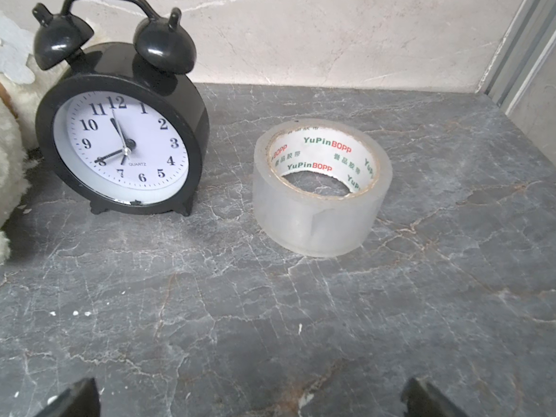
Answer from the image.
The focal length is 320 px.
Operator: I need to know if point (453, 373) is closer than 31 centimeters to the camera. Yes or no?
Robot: yes
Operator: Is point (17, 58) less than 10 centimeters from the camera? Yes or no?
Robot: no
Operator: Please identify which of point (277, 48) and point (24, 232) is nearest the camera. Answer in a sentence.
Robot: For point (277, 48) versus point (24, 232), closer to the camera is point (24, 232).
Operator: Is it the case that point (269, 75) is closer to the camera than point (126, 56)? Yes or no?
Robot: no
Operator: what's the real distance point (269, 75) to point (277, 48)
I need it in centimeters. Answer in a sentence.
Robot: From point (269, 75) to point (277, 48) it is 3.4 centimeters.
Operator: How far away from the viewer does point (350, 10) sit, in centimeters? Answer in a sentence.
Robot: Point (350, 10) has a depth from the camera of 38.2 centimeters.
